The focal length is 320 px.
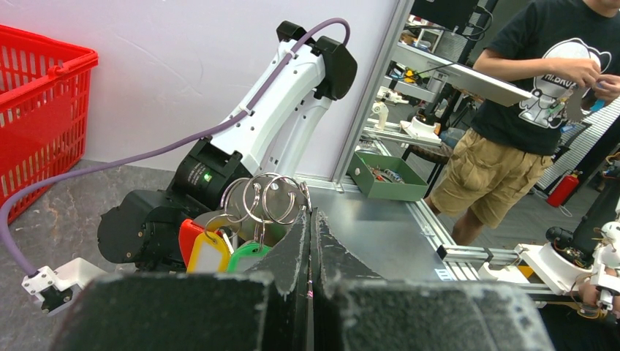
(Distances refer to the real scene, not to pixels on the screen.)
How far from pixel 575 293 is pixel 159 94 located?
3.618 feet

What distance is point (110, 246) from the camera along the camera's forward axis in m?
0.30

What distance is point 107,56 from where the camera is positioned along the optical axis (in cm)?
65.7

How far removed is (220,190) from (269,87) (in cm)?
14.8

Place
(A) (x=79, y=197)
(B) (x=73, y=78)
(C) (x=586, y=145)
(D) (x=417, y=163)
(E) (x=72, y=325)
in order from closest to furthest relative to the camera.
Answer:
(E) (x=72, y=325) → (B) (x=73, y=78) → (A) (x=79, y=197) → (D) (x=417, y=163) → (C) (x=586, y=145)

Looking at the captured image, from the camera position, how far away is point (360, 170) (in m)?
0.94

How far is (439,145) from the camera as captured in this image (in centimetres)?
147.9

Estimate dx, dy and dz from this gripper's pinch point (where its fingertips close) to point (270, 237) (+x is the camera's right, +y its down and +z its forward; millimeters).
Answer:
(-28, 22, 61)

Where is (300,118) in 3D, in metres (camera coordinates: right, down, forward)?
(-0.023, -0.090, 0.494)

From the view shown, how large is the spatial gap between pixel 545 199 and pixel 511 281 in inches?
139.86

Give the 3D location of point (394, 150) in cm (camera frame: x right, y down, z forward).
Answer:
(33.8, -11.1, 134.6)

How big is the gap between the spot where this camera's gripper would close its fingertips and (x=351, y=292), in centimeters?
11.7

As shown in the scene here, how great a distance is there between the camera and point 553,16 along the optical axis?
1.04 metres

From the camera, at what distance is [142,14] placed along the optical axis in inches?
24.83

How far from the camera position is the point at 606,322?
78.1 cm

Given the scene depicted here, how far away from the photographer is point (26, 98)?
455 millimetres

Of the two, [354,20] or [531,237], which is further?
[531,237]

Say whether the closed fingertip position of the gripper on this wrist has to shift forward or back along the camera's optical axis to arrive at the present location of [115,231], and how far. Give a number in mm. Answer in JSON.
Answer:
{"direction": "forward", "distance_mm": 156}

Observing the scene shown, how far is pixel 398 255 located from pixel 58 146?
745 millimetres

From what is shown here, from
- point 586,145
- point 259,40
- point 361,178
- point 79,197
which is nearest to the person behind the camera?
point 79,197

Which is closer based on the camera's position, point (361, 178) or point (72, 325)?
point (72, 325)

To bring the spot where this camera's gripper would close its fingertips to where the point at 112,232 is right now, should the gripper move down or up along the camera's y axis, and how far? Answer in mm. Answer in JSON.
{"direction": "down", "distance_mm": 37}

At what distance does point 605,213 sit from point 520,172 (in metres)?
0.64

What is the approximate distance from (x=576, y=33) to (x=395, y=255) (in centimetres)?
98.4

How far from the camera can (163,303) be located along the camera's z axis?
3.2 cm

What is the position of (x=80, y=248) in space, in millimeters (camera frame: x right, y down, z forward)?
(-396, 123, 526)

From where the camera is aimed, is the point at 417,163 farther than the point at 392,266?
Yes
